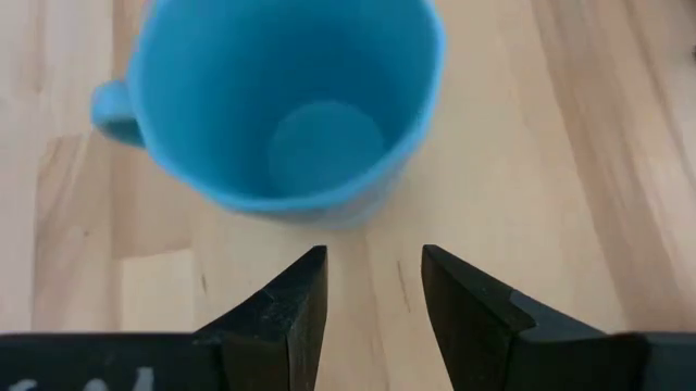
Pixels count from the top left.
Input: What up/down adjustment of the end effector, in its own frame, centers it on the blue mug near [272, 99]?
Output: up: 4.1 centimetres
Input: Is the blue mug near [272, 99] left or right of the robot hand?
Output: left
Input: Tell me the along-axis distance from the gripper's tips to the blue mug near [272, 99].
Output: approx. 8.0 centimetres
